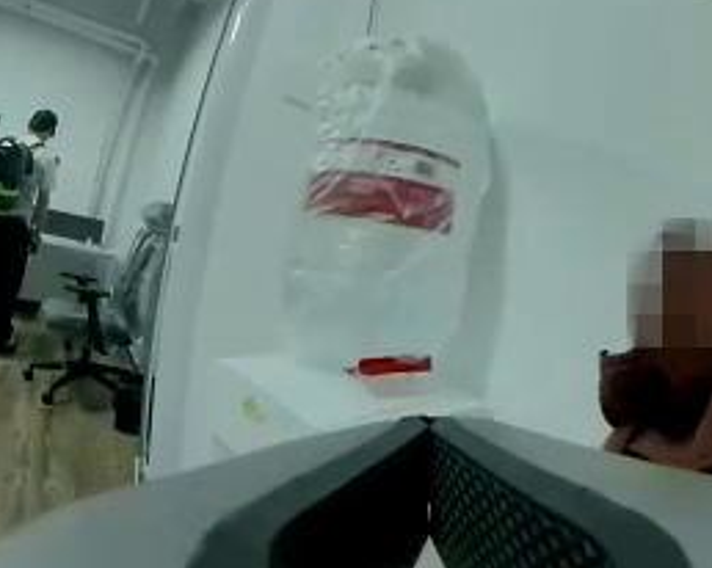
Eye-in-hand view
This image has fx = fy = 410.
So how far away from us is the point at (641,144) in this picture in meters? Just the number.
0.421
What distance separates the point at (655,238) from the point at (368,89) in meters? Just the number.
0.392
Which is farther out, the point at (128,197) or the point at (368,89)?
point at (128,197)
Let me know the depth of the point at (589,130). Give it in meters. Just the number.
0.479
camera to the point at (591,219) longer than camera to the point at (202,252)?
no
